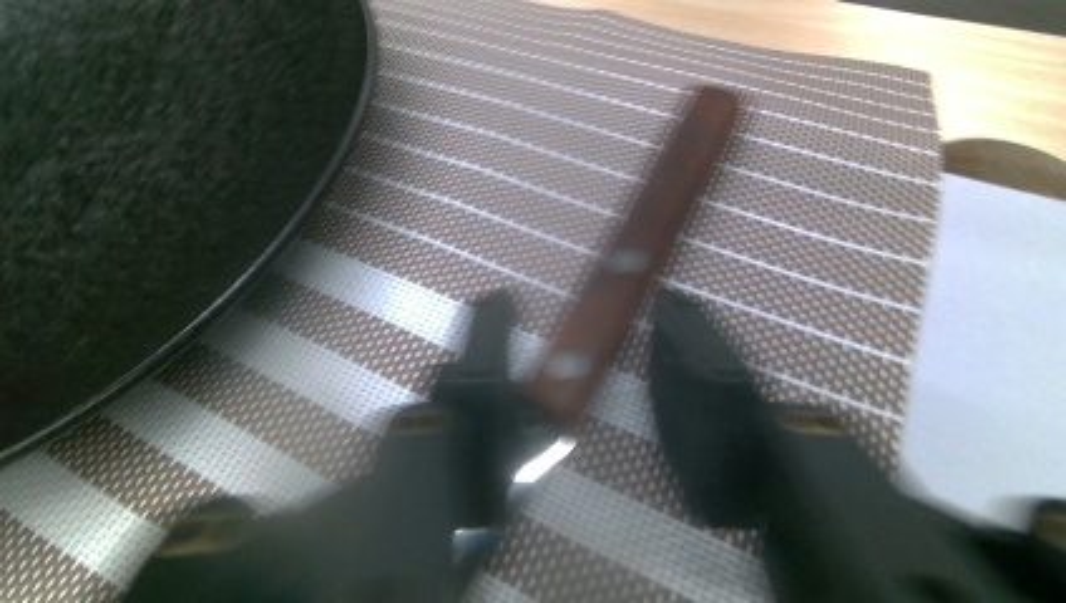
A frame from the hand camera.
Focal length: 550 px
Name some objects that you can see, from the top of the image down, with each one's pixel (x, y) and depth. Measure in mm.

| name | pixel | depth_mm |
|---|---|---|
| striped woven placemat | [504, 141] | 149 |
| black frying pan | [157, 157] | 147 |
| brown round object | [981, 159] | 140 |
| knife with wooden handle | [589, 337] | 108 |
| white paper | [984, 433] | 100 |

